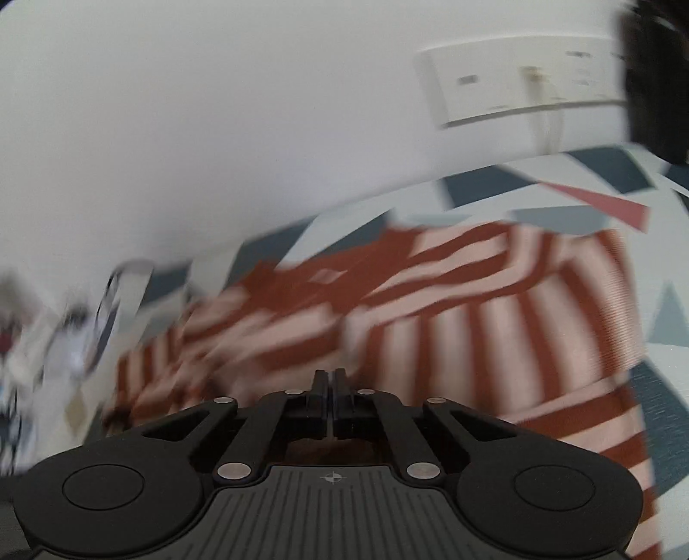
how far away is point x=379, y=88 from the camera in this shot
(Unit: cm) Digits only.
29.7
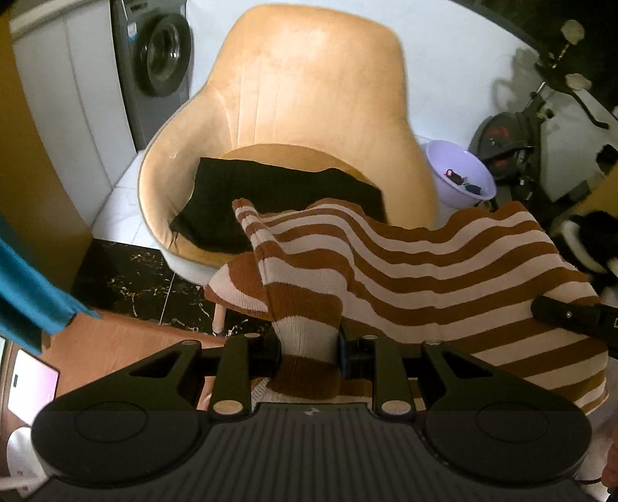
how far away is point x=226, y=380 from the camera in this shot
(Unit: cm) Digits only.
7.2
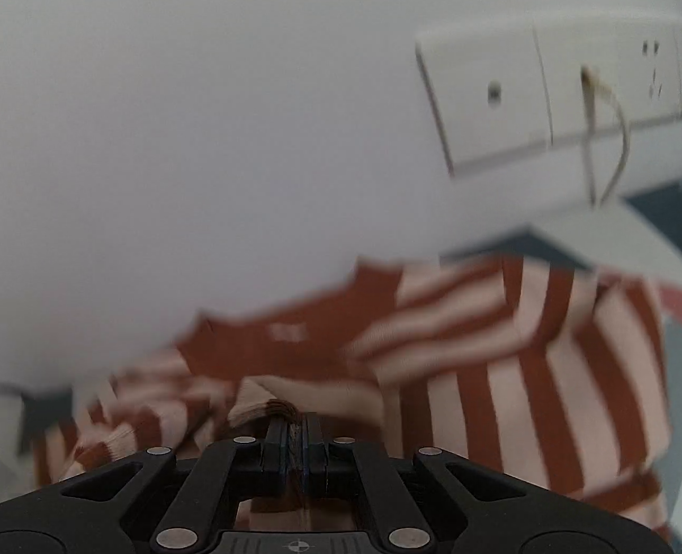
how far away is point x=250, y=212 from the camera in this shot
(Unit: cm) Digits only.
26.7
